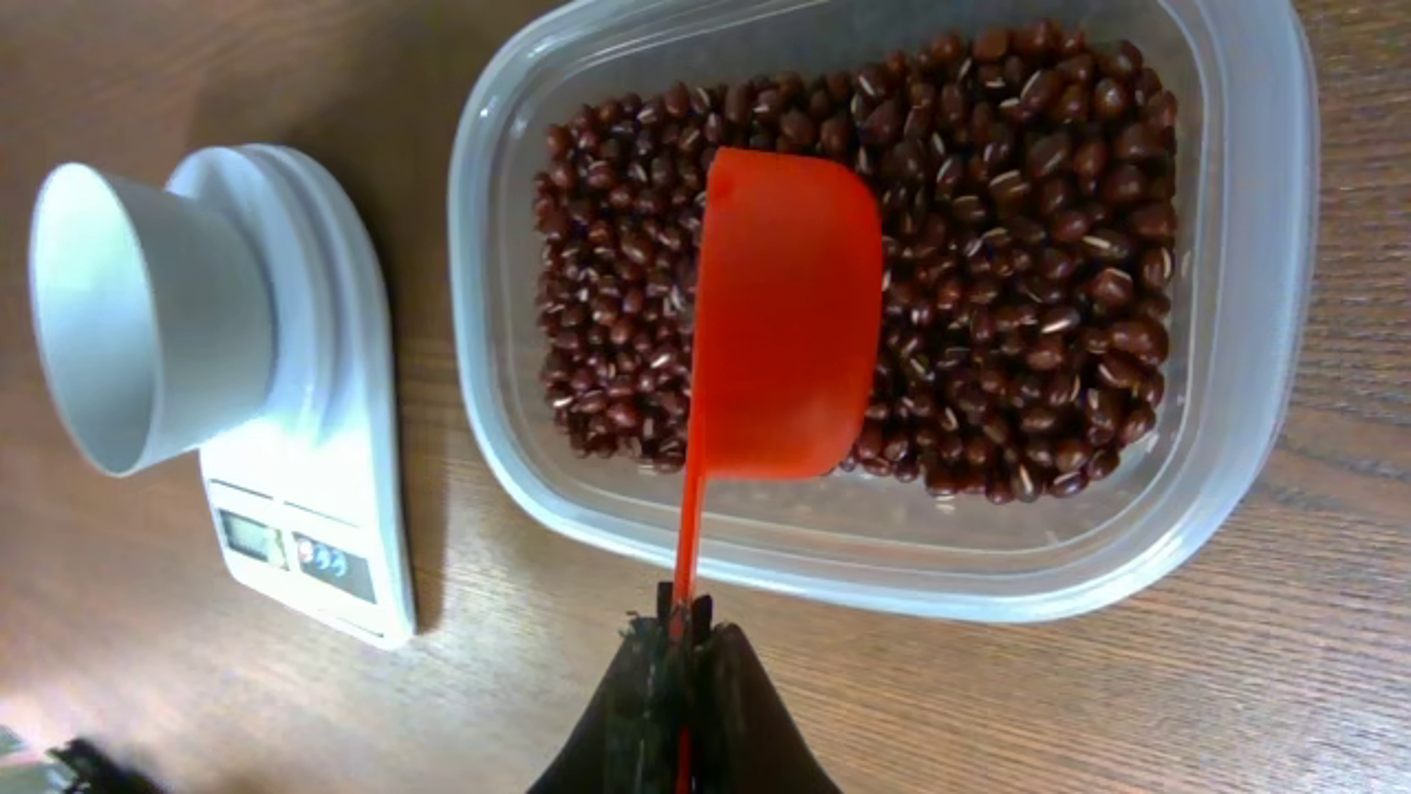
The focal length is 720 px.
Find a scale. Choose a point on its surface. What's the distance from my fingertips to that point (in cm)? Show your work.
Where the fingertips would meet: at (697, 659), depth ≈ 9.5 cm
Scale: at (300, 462), depth ≈ 31.8 cm
Ahead = object depth − fingertip depth = 31.8 − 9.5 = 22.3 cm
Right of the fingertips ≈ -17.8 cm
Down from the fingertips ≈ -0.5 cm
Total distance = √(ahead² + right² + down²) = √(22.3² + (-17.8)² + (-0.5)²) = 28.5 cm
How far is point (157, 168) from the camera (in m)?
0.42
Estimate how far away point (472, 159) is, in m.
0.17
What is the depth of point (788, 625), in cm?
22.2
